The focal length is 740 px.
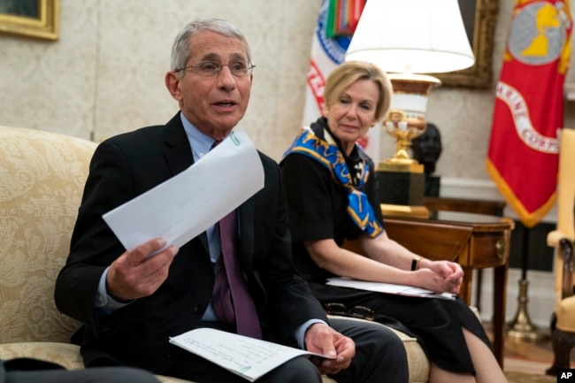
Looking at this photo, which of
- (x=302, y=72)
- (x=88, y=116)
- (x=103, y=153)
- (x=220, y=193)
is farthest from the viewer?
(x=302, y=72)

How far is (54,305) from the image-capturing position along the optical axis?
1874mm

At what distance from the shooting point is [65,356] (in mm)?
1669

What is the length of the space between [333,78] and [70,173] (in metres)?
1.20

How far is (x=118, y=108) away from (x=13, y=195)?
2.43 m

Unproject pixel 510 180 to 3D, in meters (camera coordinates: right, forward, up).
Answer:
(1.46, 4.83, 0.08)

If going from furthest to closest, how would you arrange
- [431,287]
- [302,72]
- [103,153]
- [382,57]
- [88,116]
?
[302,72] → [88,116] → [382,57] → [431,287] → [103,153]

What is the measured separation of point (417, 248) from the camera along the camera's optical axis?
3121mm

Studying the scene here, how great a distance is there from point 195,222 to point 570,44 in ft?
13.2

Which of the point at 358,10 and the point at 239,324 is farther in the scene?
the point at 358,10

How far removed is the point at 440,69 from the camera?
3469mm

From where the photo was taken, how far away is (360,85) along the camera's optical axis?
2.81 meters

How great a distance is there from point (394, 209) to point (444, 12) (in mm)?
887

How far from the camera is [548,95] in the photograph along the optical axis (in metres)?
4.74

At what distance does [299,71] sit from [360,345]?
10.1 feet

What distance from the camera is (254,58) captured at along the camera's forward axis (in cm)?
461

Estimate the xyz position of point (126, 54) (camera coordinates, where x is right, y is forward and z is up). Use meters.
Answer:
(-0.92, 4.22, 0.79)

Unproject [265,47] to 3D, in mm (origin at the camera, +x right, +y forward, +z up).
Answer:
(-138, 4699, 919)

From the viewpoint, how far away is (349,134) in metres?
2.77

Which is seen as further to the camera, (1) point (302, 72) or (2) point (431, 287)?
(1) point (302, 72)

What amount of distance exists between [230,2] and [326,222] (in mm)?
2375

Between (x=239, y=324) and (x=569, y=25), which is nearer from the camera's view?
(x=239, y=324)

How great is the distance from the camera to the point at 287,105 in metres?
4.82
